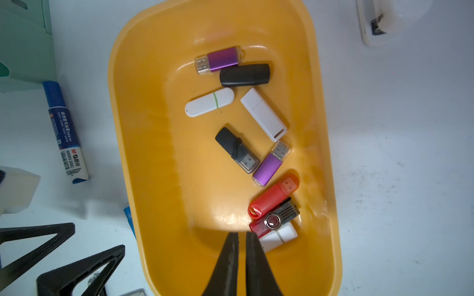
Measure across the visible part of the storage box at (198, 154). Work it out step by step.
Real span ≈ 16.7 cm
Edges: (121, 163), (328, 139)
Apparent span = √((328 - 121)² + (163 - 139)²) = 208 px
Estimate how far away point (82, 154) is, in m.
0.230
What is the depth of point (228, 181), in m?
0.193
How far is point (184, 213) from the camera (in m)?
0.202
